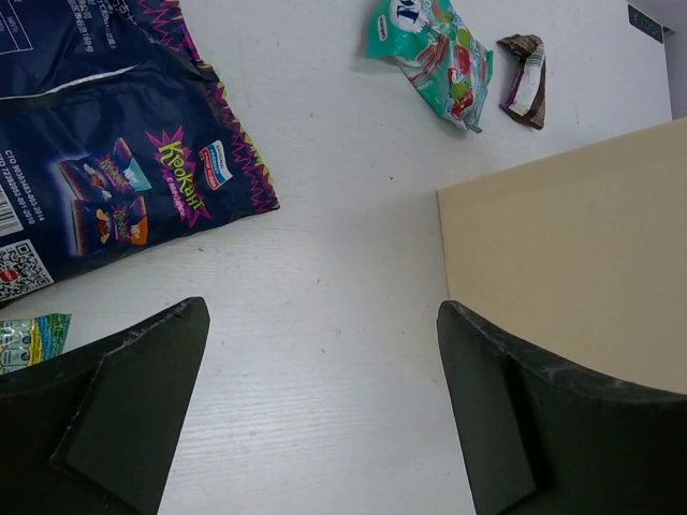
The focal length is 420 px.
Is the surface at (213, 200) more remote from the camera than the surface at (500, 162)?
no

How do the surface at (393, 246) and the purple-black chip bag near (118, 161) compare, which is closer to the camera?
the purple-black chip bag near (118, 161)

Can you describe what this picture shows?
A gripper's two dark fingers reach over a white surface holding a large dark blue snack bag, some smaller colourful packets and wrappers, and a plain beige panel or box.

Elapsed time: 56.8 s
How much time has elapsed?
56.8 seconds

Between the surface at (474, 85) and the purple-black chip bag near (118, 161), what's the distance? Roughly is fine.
about 33 centimetres

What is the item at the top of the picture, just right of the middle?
A teal candy or snack packet

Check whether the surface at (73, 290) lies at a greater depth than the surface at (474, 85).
no

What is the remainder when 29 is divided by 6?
The remainder is 5.

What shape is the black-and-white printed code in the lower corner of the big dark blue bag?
The printed code is square.

